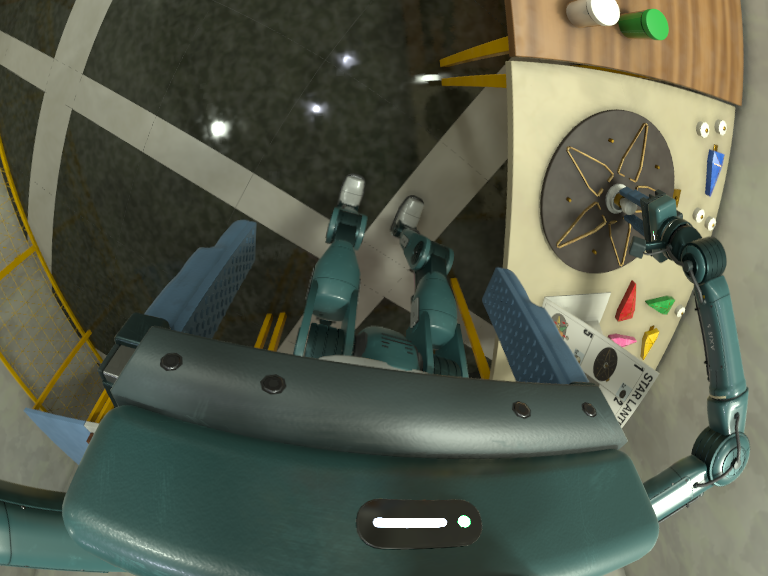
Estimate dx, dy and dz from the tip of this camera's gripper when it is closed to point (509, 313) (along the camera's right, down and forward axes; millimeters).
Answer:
(56, 22, -17)

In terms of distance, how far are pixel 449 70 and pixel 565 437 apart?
53.15 inches

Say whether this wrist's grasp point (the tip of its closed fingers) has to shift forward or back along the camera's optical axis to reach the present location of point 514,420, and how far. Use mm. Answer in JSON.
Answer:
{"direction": "back", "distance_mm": 90}

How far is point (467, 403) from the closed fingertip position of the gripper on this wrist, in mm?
97

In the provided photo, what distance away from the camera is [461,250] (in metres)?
1.522

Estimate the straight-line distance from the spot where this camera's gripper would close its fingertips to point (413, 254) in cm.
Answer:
85.5

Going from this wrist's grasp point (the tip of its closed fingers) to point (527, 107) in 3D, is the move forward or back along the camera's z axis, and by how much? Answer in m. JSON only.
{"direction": "forward", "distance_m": 0.319}

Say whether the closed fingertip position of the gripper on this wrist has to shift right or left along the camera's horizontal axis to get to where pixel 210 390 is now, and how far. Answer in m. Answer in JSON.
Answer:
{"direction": "left", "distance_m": 0.027}

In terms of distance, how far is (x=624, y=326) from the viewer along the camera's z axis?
2.474 ft

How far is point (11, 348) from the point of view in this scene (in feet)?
3.778

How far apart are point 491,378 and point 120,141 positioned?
1782 millimetres

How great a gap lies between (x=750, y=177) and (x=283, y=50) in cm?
151.5

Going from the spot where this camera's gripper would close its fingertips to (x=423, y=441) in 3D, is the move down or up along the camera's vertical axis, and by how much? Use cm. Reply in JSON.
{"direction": "down", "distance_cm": 3.8}

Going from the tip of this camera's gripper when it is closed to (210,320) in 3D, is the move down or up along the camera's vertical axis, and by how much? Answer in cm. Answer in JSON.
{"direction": "down", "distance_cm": 2.2}

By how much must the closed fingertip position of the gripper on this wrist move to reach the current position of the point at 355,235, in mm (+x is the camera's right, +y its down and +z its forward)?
(-70, -123, 709)

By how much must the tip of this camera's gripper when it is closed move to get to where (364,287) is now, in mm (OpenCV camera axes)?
(-90, 9, 1467)

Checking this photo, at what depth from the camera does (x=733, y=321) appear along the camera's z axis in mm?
291

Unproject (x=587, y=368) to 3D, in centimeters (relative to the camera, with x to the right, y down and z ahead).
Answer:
(43.6, 17.2, 62.3)

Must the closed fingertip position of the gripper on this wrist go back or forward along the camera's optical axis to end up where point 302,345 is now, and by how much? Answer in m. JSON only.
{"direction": "forward", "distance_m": 0.441}

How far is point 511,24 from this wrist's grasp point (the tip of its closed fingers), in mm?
497
